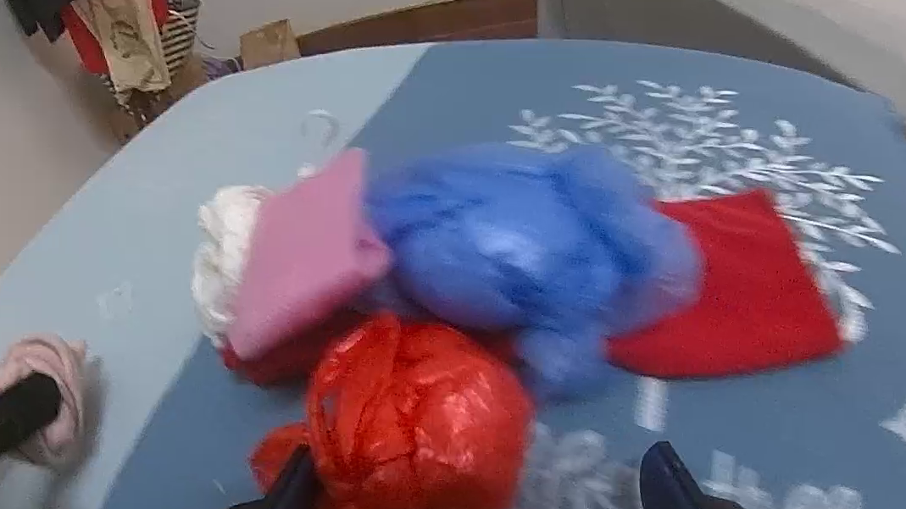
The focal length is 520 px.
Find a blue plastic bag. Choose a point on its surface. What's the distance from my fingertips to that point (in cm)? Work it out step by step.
Where the fingertips would meet: pixel (489, 456), depth ≈ 12.9 cm
Blue plastic bag: pixel (546, 246), depth ≈ 13.3 cm
Ahead = object depth - fingertip depth = 13.3 - 12.9 = 0.4 cm
Right of the fingertips ≈ 1.5 cm
Down from the fingertips ≈ -5.4 cm
Straight-line distance = √(ahead² + right² + down²) = √(0.4² + 1.5² + (-5.4)²) = 5.6 cm
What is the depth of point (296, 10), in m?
1.690
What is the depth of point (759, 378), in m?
0.142
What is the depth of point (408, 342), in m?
0.120
